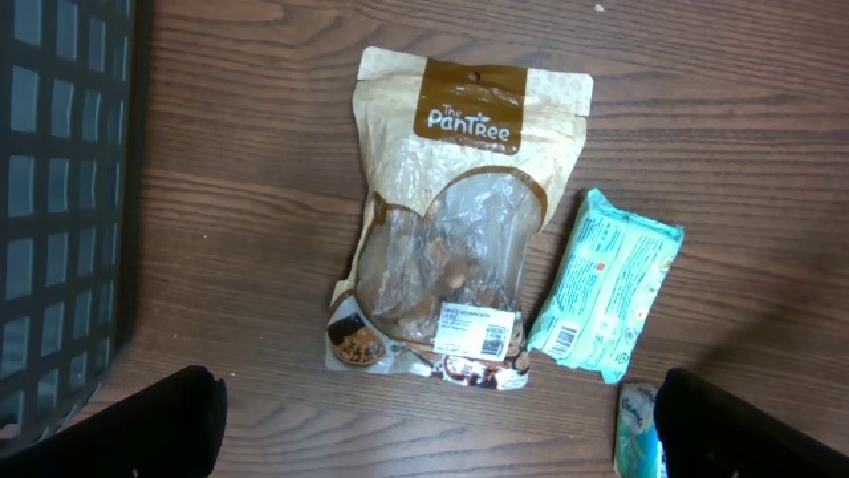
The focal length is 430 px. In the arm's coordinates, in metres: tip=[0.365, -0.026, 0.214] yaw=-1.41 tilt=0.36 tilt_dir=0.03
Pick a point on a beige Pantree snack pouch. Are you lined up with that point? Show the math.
Beige Pantree snack pouch: pixel (472, 130)
Where the gripper would land: (411, 260)
Offset right in the image ≈ 0.039 m
Offset up in the image ≈ 0.086 m
Image right, in the arm's axes = (cos(yaw), sin(yaw)) = (cos(-1.41), sin(-1.41)) = (0.160, -0.987)
Image up, in the arm's axes = (-sin(yaw), cos(yaw)) = (0.987, 0.160)
Move = offset right × image right + offset up × image up = 0.039 × (0.160, -0.987) + 0.086 × (0.987, 0.160) = (0.091, -0.025) m
Target = tip + move = (0.365, -0.026) + (0.091, -0.025) = (0.456, -0.051) m
Length of the move = √(0.091² + (-0.025)²) = 0.094 m
Lined up (within 0.02 m)? 0.094 ≥ 0.02, so no
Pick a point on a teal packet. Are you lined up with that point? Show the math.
Teal packet: pixel (624, 246)
Where the gripper would land: (411, 260)
Offset right in the image ≈ 0.145 m
Offset up in the image ≈ 0.011 m
Image right, in the arm's axes = (cos(yaw), sin(yaw)) = (cos(-1.41), sin(-1.41)) = (0.160, -0.987)
Image up, in the arm's axes = (-sin(yaw), cos(yaw)) = (0.987, 0.160)
Move = offset right × image right + offset up × image up = 0.145 × (0.160, -0.987) + 0.011 × (0.987, 0.160) = (0.034, -0.141) m
Target = tip + move = (0.365, -0.026) + (0.034, -0.141) = (0.399, -0.167) m
Length of the move = √(0.034² + (-0.141)²) = 0.145 m
Lined up (within 0.02 m)? 0.145 ≥ 0.02, so no
